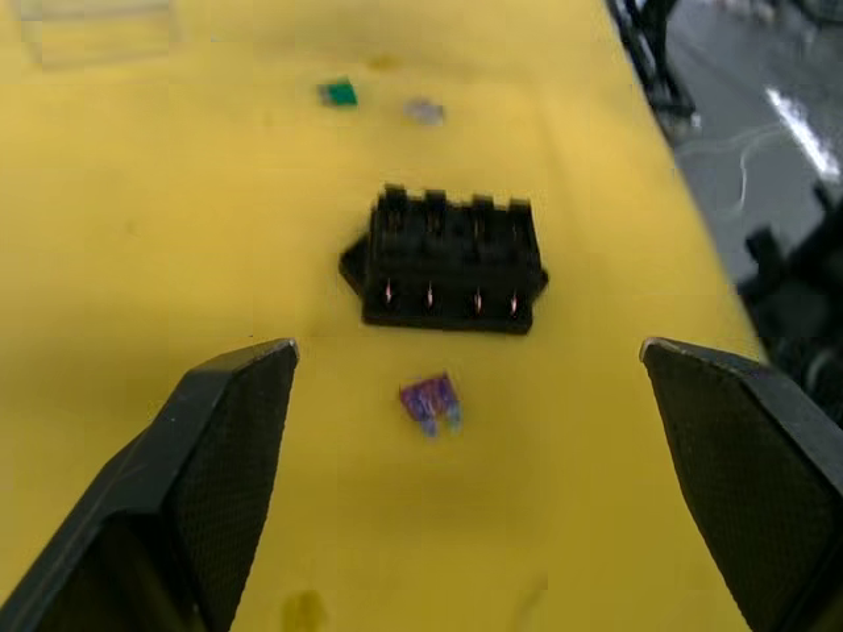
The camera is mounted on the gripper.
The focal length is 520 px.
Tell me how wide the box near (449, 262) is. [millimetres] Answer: About 51 millimetres.
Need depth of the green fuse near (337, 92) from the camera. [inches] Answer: About 10.8 inches.
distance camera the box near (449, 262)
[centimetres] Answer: About 19.0 centimetres.
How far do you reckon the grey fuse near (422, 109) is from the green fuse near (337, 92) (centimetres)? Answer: About 4.6 centimetres.
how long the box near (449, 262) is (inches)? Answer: About 3.0 inches.
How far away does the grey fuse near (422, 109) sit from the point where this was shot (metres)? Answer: About 0.280 metres.
